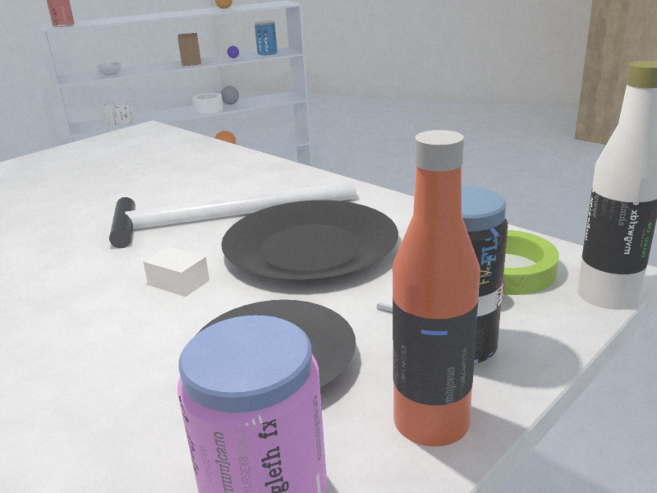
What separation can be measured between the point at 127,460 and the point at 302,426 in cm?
17.6

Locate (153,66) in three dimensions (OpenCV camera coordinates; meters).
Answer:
(-0.612, -0.632, 2.201)

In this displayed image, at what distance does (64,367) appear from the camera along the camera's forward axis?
58.4 cm

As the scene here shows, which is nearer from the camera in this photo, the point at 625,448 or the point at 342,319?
the point at 342,319

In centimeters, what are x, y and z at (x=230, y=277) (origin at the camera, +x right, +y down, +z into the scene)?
(-11.2, 3.5, 71.8)

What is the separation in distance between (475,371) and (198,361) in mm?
268

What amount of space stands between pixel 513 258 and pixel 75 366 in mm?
479

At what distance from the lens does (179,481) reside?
45.5cm

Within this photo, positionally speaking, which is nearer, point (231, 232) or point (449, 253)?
point (449, 253)

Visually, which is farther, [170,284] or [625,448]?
[625,448]

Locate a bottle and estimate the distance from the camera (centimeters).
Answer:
(435, 301), 41.3 centimeters

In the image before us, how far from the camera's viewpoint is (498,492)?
1.328 m

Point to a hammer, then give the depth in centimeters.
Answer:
(213, 209), 84.9 centimeters

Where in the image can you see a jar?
(253, 407)

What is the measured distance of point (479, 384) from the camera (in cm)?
53.2

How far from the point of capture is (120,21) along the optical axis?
201.8 centimetres

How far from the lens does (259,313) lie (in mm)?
622

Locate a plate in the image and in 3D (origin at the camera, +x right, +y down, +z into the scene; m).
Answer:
[310, 239], at (-0.023, -0.009, 0.783)

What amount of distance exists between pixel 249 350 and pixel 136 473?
0.159 m

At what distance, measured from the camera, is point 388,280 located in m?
0.692

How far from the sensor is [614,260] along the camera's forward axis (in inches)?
23.49
